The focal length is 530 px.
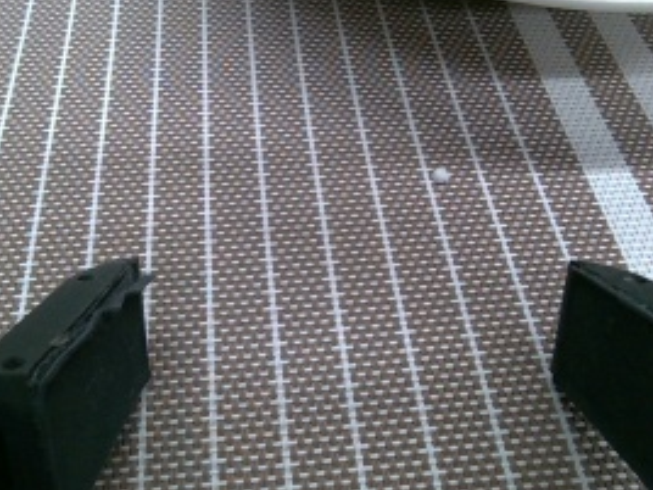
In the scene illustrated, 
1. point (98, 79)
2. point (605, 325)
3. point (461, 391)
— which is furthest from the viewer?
point (98, 79)

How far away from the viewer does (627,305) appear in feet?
0.244

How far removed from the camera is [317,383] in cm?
9.9

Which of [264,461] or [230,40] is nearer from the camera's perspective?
[264,461]

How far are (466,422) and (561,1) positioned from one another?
0.264 feet

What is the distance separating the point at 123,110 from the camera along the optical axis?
0.133m

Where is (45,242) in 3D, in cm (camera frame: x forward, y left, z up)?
(11.2, 6.2, 0.1)

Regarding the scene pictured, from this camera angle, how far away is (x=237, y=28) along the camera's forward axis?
0.491ft

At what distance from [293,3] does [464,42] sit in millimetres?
50

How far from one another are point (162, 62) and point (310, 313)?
0.083 m

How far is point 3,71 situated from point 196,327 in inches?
3.71

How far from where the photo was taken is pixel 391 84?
14.0 centimetres

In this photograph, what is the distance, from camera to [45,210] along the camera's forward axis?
116mm

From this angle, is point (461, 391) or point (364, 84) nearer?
point (461, 391)

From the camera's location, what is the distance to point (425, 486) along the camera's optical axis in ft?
0.298

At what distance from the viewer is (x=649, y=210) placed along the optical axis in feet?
0.402

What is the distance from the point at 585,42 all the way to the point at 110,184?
0.436ft

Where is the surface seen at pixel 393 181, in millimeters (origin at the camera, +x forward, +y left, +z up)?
(124, -15, 15)

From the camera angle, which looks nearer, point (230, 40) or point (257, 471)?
point (257, 471)

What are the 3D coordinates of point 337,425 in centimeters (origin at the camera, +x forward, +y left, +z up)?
(9.5, -0.2, -3.3)

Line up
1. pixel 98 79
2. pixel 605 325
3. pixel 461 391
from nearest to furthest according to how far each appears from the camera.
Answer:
pixel 605 325 < pixel 461 391 < pixel 98 79

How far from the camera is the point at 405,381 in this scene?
10.0cm

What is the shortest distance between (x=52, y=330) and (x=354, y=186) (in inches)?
2.96
